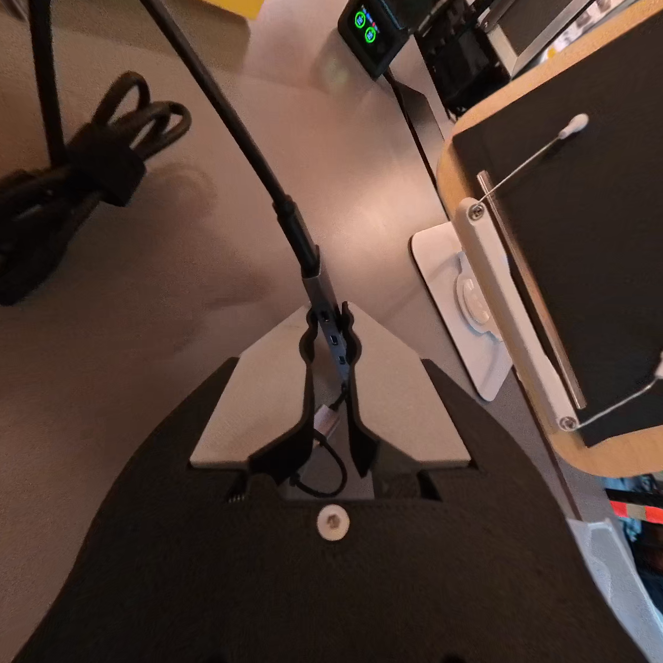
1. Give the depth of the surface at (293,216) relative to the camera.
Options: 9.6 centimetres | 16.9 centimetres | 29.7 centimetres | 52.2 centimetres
9.6 centimetres
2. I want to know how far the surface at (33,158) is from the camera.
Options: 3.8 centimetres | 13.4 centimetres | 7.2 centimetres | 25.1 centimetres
13.4 centimetres
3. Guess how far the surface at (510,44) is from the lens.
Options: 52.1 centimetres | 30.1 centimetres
52.1 centimetres
